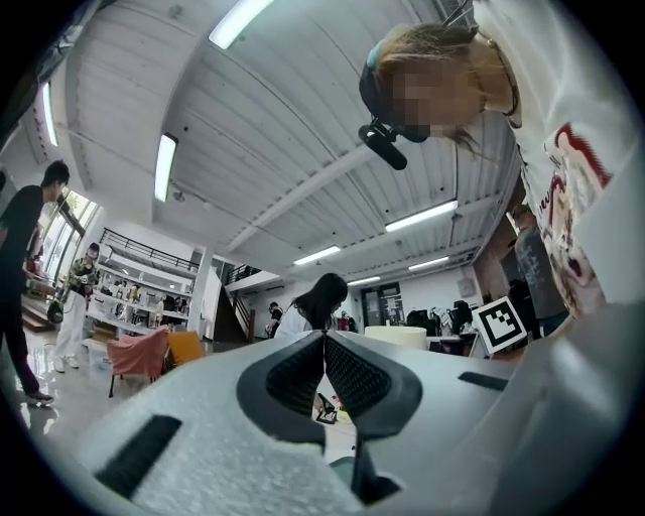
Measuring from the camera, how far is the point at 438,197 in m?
2.216

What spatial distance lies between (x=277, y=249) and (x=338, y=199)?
7.194 feet

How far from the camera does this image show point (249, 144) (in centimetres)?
147.7

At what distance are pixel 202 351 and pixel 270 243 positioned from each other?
2715 mm

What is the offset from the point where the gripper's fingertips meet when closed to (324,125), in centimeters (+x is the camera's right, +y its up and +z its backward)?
(0.7, 149.2, -124.8)

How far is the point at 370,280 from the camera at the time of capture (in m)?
5.189

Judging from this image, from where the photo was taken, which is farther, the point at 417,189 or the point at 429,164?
the point at 417,189

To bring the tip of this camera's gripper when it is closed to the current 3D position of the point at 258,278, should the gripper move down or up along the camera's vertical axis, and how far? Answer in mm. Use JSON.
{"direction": "down", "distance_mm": 831}

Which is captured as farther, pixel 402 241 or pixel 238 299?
pixel 238 299

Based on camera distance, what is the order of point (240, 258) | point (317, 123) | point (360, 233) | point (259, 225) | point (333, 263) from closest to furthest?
point (317, 123)
point (259, 225)
point (360, 233)
point (240, 258)
point (333, 263)

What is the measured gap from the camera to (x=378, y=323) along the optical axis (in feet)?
17.975

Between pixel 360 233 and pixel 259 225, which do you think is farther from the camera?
pixel 360 233

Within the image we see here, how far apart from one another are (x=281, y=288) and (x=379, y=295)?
12.800ft

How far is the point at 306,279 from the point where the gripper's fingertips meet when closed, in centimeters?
538.1

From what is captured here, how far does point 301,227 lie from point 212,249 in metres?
2.360

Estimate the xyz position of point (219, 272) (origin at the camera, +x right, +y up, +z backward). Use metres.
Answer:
(-5.431, -0.833, -7.077)

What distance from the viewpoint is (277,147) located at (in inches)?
61.52

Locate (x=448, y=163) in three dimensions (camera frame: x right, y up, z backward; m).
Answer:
(1.838, 1.358, -1.627)

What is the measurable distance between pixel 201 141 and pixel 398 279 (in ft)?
21.607

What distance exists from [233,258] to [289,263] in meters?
1.668

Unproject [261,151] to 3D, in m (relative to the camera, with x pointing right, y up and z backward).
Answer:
(-0.756, 1.303, -1.588)

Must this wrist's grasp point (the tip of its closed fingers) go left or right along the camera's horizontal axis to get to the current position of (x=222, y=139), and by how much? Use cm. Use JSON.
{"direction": "left", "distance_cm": 120.2}

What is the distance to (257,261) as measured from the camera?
431.7 cm

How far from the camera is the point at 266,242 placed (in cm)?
352.8

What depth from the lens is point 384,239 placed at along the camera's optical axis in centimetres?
333.7

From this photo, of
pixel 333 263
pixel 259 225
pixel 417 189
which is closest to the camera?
pixel 417 189

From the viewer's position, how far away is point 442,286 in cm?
490.4
